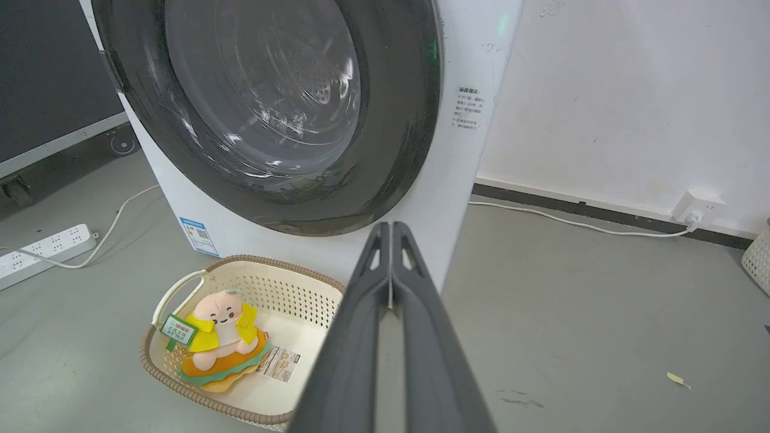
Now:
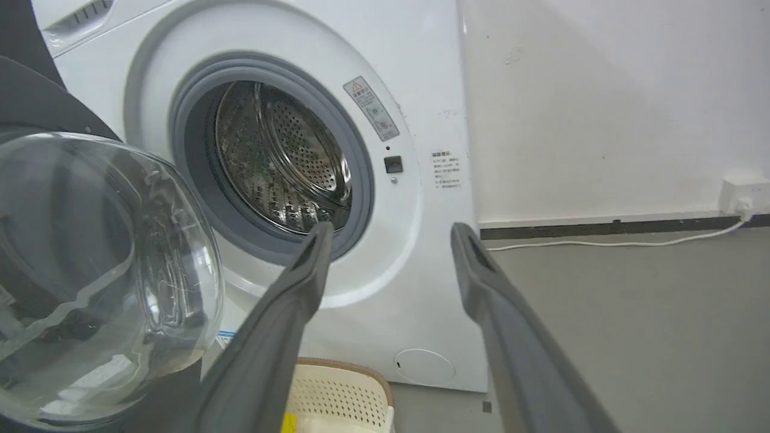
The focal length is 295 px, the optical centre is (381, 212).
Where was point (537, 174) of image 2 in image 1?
[529, 141]
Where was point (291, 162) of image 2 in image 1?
[286, 60]
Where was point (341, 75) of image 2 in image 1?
out of view
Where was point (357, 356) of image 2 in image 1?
[323, 270]
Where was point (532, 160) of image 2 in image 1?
[530, 125]
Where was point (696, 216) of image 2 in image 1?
[650, 216]
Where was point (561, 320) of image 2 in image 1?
[509, 276]
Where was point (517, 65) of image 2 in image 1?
[550, 20]
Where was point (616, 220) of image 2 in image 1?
[582, 202]
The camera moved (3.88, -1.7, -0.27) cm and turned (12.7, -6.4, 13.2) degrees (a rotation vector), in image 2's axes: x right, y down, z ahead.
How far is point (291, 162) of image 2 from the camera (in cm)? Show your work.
Match in image 1: (286, 60)
Lens distortion: small
With the camera's turn undone = (286, 60) rotated by (-12.7, 6.4, -13.2) degrees = (305, 157)
Shift in x = 305 − 291 = 14 px
Pixels from centre = 305 − 381 = -76 px
Depth = (focal length × move right − pixels from centre × move ahead) ÷ shift = (295 × 3.88 − (-76) × (-0.27)) ÷ 14 = (1144.6 − 20.52) ÷ 14 = 1124.08 ÷ 14 = 80.3 cm
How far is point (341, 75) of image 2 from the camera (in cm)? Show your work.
Match in image 1: out of view, so can't triangulate
Depth by eye ≈ 34.1 cm
